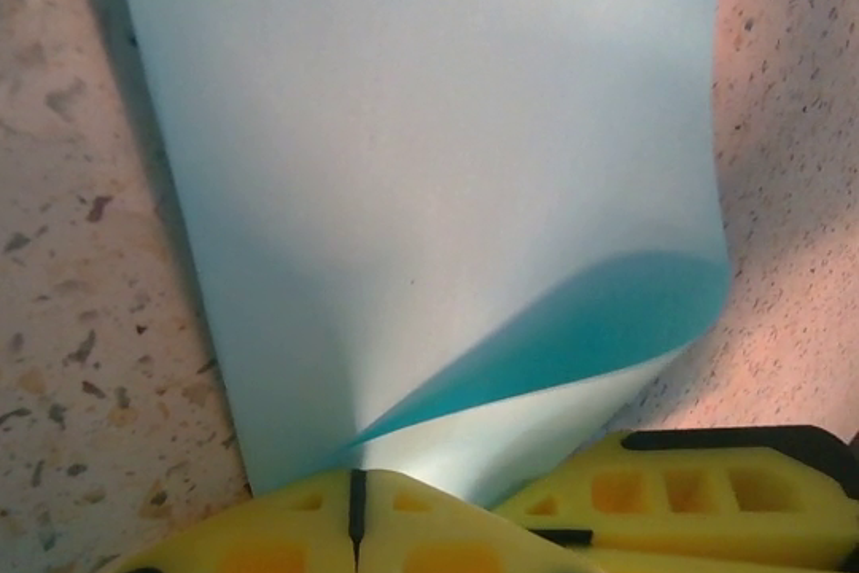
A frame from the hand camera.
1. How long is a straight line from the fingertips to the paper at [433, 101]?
5.9 cm
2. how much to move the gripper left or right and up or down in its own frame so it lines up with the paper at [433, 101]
right: 0.8 cm, up: 5.8 cm
